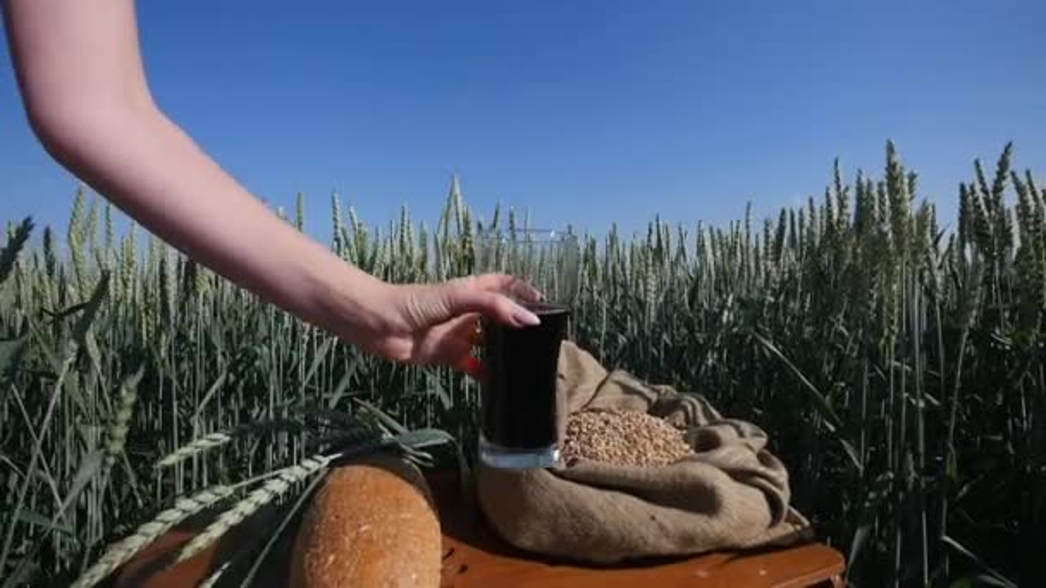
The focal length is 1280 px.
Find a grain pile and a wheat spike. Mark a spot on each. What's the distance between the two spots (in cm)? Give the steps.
Grain pile: pixel (623, 439), depth ≈ 99.7 cm
Wheat spike: pixel (253, 502), depth ≈ 70.8 cm
Difference in the image plane ≈ 22.8 cm
Depth difference = 99.7 − 70.8 = 28.9 cm
Total distance = √(difference in the image plane² + depth difference²) = √(22.8² + 28.9²) = 36.8 cm
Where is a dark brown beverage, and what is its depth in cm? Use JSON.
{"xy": [523, 380], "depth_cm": 84.3}
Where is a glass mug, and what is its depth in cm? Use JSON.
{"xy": [525, 348], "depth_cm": 84.0}
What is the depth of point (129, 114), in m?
0.695
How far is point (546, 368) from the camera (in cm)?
85.6
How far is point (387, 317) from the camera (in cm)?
78.0
